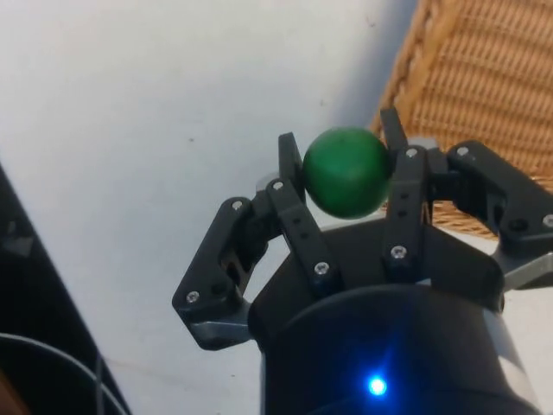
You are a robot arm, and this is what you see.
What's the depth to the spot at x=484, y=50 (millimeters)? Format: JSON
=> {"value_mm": 363}
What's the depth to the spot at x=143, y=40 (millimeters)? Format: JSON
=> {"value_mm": 396}
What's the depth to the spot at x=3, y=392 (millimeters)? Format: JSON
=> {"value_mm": 761}
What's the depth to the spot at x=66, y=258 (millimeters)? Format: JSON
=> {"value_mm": 549}
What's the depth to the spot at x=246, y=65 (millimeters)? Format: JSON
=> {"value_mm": 399}
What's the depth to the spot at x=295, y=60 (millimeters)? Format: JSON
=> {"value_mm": 392}
